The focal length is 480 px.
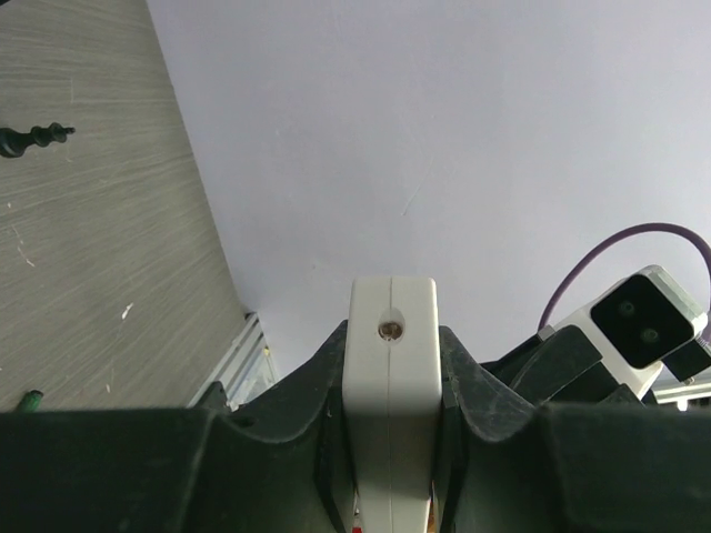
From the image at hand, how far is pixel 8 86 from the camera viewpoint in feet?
1.493

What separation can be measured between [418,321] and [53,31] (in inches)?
23.17

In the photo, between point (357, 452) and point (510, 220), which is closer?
point (357, 452)

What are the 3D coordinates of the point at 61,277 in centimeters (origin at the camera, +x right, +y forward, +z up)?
(-27.4, 47.5, -1.0)

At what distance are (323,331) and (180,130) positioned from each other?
16.38 inches

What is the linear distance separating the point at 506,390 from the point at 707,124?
2.869 ft

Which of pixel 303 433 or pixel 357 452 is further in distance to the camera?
pixel 357 452

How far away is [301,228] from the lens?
840mm

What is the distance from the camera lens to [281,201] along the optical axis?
0.827 metres

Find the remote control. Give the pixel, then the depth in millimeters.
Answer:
(391, 389), 90 millimeters

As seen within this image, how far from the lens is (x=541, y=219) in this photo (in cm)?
79.9

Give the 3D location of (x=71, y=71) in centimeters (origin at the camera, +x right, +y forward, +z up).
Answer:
(-30.1, 53.9, 20.8)

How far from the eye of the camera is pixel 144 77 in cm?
68.3

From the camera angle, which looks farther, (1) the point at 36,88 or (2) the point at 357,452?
(1) the point at 36,88

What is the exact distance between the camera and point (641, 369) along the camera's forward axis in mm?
245

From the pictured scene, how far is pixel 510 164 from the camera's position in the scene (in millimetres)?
775

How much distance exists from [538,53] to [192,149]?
569 millimetres

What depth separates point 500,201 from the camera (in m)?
0.797
